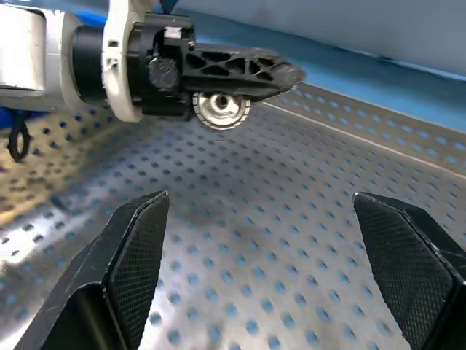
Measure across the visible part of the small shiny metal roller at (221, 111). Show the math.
Real span ≈ 3.2 cm
Opposite edges: (194, 111), (248, 111)
Span in pixels = 248 - 194 = 54 px
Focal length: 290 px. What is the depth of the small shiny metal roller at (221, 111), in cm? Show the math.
Depth = focal length · real span / span in pixels = 290 · 3.2 / 54 = 17.2 cm
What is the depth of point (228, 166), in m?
0.269
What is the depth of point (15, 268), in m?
0.186
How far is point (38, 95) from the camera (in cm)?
14.7
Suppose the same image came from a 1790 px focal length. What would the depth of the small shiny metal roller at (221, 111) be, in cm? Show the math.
Depth = focal length · real span / span in pixels = 1790 · 3.2 / 54 = 106.1 cm
